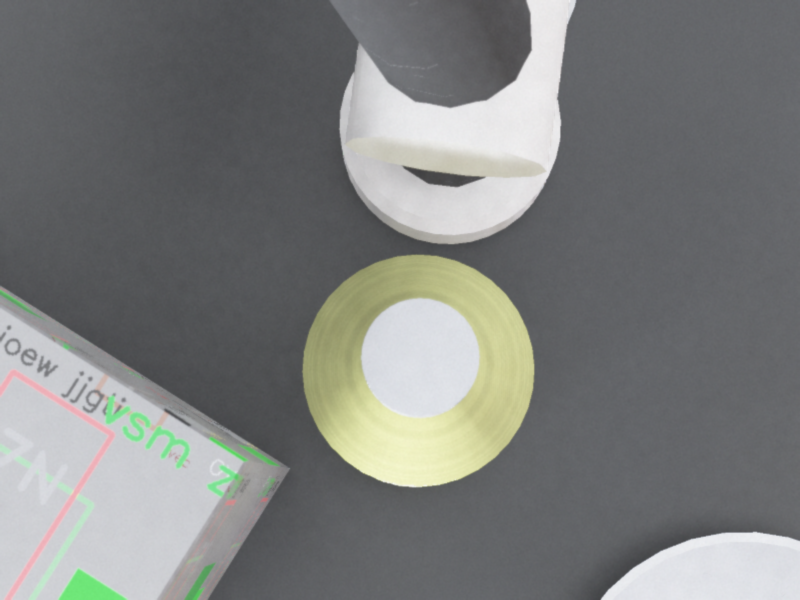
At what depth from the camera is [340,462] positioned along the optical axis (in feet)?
2.444

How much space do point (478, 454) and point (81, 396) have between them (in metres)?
0.121

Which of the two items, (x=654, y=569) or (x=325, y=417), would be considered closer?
(x=325, y=417)

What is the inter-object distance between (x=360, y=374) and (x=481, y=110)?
0.077 metres

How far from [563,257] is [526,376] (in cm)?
15.0

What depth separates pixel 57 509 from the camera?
537mm

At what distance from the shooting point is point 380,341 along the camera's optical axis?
0.553m

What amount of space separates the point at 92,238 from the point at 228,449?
0.754 ft

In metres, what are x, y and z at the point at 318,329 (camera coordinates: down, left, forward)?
(0.008, 0.023, 0.608)

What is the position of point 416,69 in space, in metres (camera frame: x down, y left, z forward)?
(-0.056, -0.004, 0.526)

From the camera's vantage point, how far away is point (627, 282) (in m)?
0.750

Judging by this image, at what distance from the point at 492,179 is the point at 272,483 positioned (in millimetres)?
124

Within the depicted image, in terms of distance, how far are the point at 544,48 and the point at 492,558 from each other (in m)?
0.222

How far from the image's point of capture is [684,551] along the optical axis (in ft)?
2.363

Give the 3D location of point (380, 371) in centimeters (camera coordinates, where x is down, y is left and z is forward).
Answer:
(1.8, 0.5, 55.3)

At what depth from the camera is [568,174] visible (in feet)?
2.473

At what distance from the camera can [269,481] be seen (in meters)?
0.676

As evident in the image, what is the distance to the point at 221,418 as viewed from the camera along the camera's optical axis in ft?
2.449

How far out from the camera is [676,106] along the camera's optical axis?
2.480 ft

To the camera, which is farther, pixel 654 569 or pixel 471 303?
pixel 654 569
